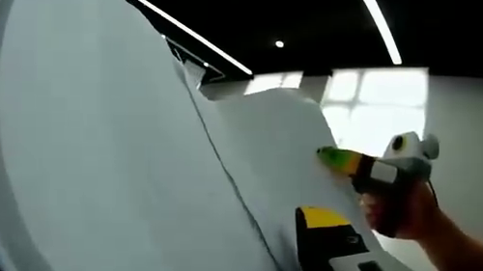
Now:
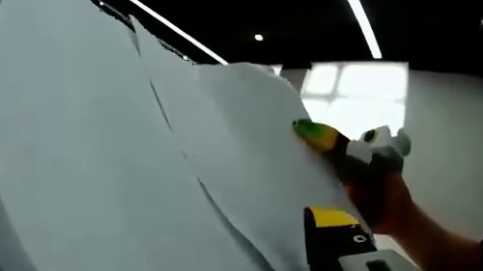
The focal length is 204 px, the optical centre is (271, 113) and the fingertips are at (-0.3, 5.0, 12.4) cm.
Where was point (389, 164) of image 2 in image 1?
[414, 175]
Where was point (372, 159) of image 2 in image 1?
[396, 176]
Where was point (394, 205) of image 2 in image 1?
[419, 212]
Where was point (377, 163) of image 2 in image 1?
[402, 177]
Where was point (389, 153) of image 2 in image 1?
[413, 166]
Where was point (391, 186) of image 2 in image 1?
[417, 193]
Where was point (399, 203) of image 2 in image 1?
[424, 208]
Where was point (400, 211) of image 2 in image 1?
[425, 217]
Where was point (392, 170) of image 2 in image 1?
[419, 177]
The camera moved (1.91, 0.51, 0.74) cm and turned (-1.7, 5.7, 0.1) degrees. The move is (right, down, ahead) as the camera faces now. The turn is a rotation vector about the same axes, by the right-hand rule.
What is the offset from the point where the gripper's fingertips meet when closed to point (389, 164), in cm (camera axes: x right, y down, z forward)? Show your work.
In image 1: (414, 175)
Lens distortion: too large to triangulate
Depth ~ 19.5 cm
Right of the camera ~ 13.2 cm
Down from the camera ~ 5.7 cm
Offset = (right, down, depth) - fingertips = (13.2, 5.7, 19.5) - (-0.3, 5.0, 12.4) = (13.5, 0.7, 7.1) cm
Would the fingertips close on that exact spot? no
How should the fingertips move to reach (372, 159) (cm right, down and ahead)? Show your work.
In image 1: (396, 176)
Lens distortion: too large to triangulate
Depth ~ 19.7 cm
Right of the camera ~ 10.9 cm
Down from the camera ~ 5.0 cm
Offset = (right, down, depth) - fingertips = (10.9, 5.0, 19.7) - (-0.3, 5.0, 12.4) = (11.2, 0.0, 7.3) cm
Would the fingertips close on that exact spot? no
